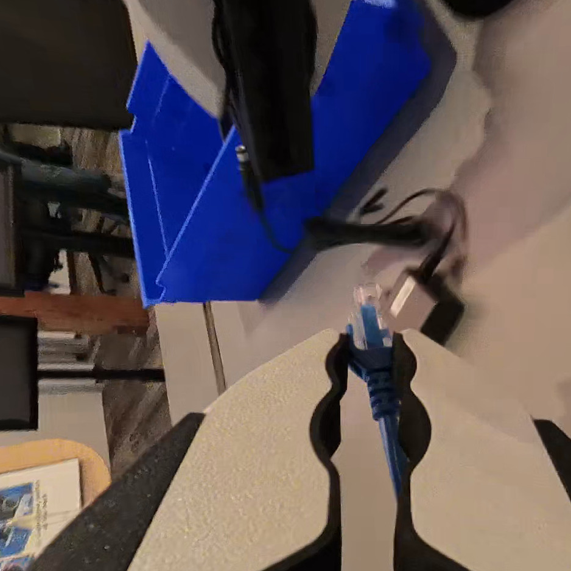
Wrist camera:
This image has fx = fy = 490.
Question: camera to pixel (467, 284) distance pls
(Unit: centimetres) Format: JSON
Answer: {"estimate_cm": 27.5}

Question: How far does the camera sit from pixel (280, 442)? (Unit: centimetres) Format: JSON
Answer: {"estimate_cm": 8.6}

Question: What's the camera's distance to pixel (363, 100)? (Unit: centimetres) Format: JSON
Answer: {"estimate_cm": 33.0}

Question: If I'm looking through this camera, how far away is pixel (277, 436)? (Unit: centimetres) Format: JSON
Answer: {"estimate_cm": 8.8}

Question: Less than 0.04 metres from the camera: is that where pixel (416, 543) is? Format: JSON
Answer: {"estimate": false}

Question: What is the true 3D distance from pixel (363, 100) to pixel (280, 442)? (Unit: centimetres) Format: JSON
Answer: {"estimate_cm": 28.7}

